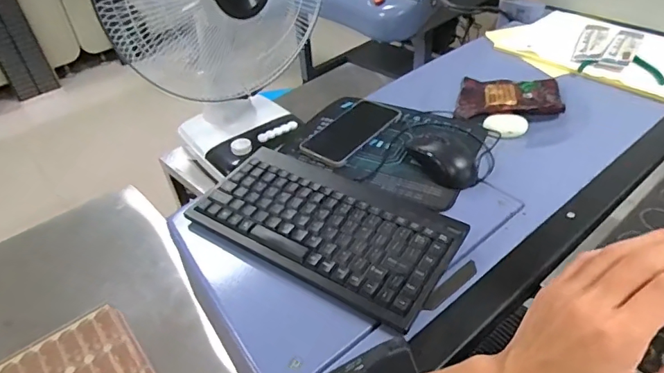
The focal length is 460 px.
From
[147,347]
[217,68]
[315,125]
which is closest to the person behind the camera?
[315,125]

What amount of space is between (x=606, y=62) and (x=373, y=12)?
974mm

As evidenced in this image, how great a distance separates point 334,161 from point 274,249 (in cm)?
18.9

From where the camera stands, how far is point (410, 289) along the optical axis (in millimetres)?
439

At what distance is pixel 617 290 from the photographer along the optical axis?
0.273 meters

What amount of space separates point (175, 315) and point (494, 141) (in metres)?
0.598

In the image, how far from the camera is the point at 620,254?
0.289 meters

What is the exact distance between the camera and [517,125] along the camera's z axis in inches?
27.92

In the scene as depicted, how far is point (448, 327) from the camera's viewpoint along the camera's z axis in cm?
43.4

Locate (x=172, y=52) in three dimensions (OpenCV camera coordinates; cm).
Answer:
(-33.0, -27.8, 95.8)

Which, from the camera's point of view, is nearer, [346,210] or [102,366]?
[346,210]

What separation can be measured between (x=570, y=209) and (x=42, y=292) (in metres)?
0.917

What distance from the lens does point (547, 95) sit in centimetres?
74.4

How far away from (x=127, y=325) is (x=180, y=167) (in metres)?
0.465

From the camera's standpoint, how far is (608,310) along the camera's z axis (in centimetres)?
27.0

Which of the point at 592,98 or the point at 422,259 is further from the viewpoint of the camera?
the point at 592,98

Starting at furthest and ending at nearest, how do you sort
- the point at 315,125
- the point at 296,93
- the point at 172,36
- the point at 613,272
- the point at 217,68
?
the point at 296,93
the point at 217,68
the point at 172,36
the point at 315,125
the point at 613,272

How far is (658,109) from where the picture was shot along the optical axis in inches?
27.22

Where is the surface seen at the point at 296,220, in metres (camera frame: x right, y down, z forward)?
(-0.040, 0.039, 0.518)

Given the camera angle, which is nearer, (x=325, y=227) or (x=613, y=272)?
(x=613, y=272)

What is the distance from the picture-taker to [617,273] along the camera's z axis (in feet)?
0.920

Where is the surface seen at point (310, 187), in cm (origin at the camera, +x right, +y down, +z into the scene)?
(-2.6, 0.1, 55.6)

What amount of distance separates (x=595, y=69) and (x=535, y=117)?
0.169 metres
